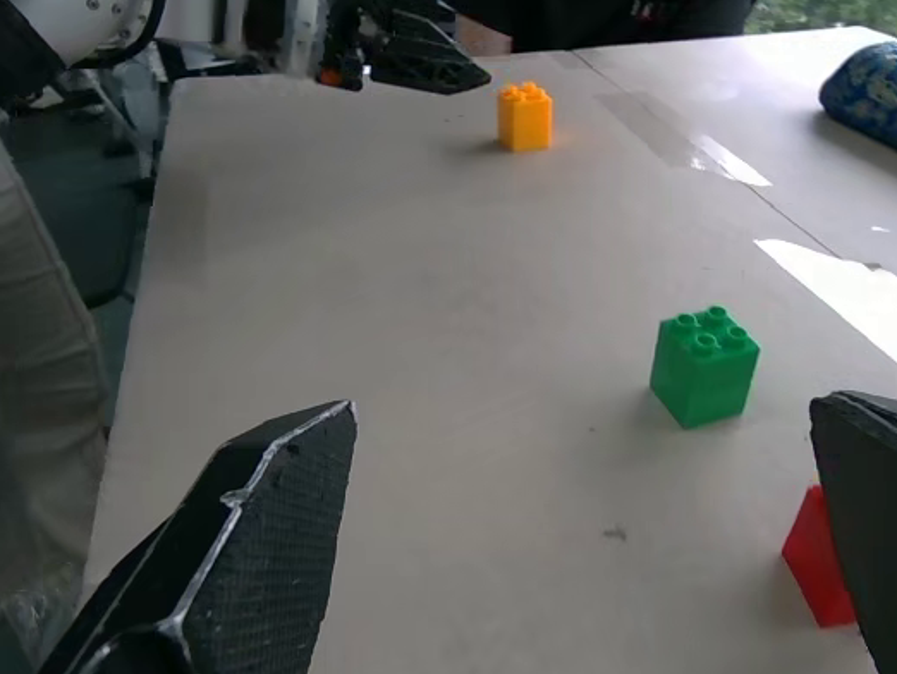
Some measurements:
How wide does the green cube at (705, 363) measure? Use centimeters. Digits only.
4.2

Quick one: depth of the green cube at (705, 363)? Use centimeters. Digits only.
27.1

